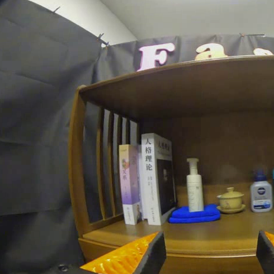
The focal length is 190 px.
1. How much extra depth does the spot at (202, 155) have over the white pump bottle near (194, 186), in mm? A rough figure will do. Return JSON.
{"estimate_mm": 112}
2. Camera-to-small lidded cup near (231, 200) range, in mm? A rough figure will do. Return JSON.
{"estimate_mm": 461}
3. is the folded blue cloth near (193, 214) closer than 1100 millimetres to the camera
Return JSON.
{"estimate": true}
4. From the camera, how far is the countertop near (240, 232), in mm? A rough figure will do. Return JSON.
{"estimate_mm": 309}
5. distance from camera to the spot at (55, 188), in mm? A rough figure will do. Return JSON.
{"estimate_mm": 910}
